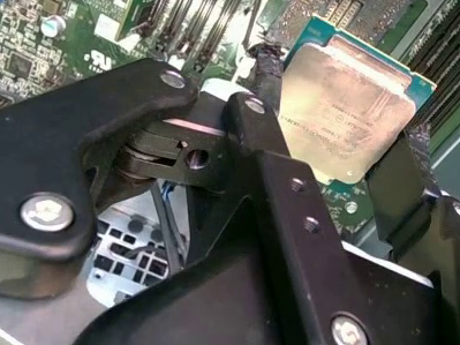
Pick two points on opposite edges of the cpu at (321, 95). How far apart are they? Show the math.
Actual span ≈ 4.2 cm
Edges: (282, 72), (393, 139)
Span in pixels = √((393 − 282)² + (139 − 72)²) = 130 px
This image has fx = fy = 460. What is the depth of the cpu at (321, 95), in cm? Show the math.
Depth = focal length × actual span / span in pixels = 460 × 4.2 / 130 = 14.9 cm
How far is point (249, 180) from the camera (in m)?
0.088
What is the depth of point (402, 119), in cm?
14.4
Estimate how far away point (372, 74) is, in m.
0.139
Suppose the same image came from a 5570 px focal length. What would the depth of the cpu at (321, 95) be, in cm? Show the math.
Depth = focal length × actual span / span in pixels = 5570 × 4.2 / 130 = 180.0 cm
